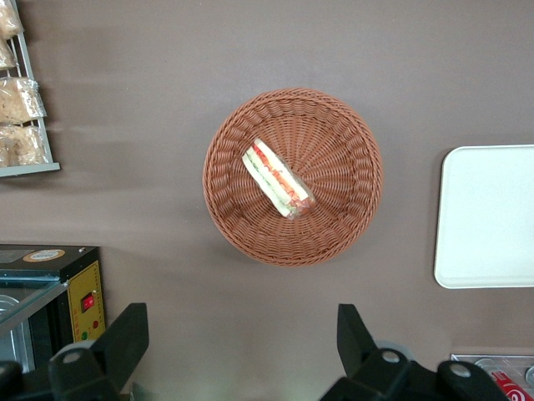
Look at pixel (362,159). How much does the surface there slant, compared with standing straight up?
about 28°
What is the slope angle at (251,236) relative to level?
about 52°
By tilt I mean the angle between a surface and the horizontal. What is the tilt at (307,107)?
about 63°
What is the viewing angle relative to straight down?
about 11°
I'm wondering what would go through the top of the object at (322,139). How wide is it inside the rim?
about 0.275 m
